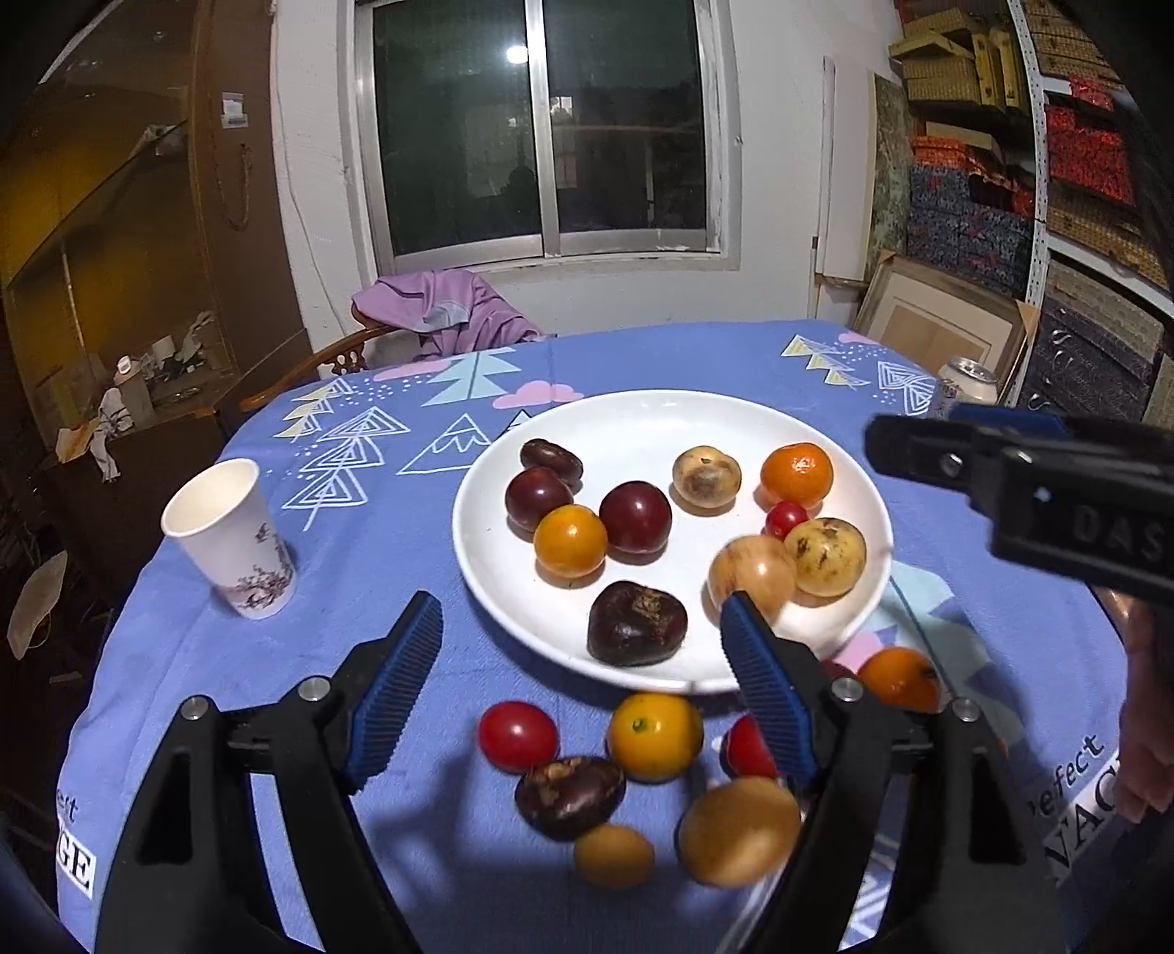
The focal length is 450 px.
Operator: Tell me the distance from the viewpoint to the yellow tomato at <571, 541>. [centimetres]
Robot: 22.1
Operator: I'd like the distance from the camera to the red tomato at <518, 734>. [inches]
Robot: 6.0
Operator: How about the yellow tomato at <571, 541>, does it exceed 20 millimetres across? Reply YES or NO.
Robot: YES.
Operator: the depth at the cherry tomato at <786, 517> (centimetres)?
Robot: 23.5
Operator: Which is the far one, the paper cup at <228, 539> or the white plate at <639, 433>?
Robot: white plate
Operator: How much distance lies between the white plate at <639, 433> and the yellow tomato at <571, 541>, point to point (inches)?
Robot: 5.8
